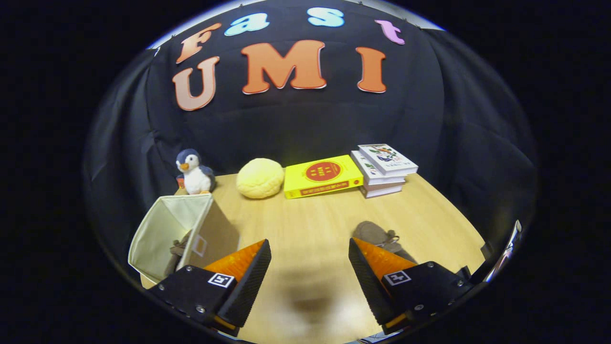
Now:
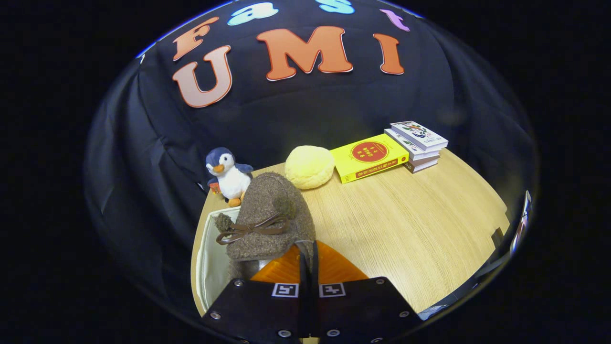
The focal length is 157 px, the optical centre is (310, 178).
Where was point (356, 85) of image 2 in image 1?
[329, 103]
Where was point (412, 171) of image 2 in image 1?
[366, 196]
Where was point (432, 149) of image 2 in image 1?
[394, 175]
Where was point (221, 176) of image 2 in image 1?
[186, 173]
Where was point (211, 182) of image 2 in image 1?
[179, 177]
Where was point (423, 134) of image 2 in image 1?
[389, 158]
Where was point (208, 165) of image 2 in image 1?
[177, 162]
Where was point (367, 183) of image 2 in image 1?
[312, 202]
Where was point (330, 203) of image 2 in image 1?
[268, 215]
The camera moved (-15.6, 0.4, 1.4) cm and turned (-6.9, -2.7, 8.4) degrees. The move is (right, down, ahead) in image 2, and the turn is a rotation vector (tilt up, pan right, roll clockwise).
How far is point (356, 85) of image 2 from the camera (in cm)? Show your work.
Match in image 1: (329, 103)
Lens distortion: too large to triangulate
Depth by eye ≈ 56.1 cm
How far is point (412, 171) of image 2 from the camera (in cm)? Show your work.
Match in image 1: (366, 196)
Lens distortion: too large to triangulate
Depth by eye ≈ 48.6 cm
